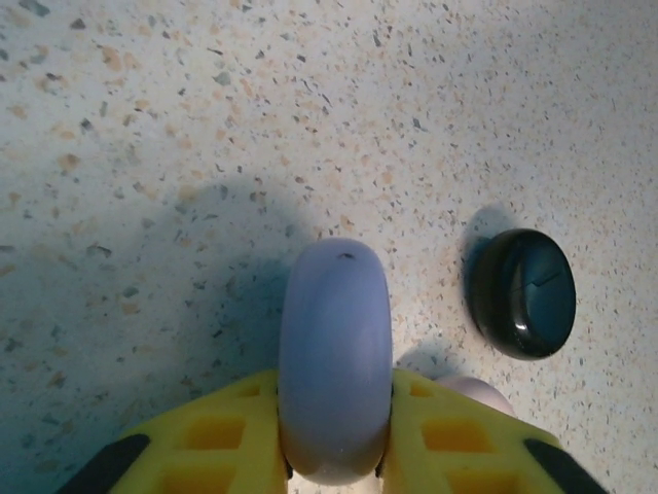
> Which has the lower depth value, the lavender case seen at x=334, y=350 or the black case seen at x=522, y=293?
Of the lavender case seen at x=334, y=350 and the black case seen at x=522, y=293, the camera is closer to the lavender case.
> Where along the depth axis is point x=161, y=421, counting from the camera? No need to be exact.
In this image, the depth of point x=161, y=421 is roughly 0.06 m.
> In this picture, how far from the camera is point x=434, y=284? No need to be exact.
In this image, the depth of point x=434, y=284 is roughly 0.14 m.
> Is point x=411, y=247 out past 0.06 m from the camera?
yes
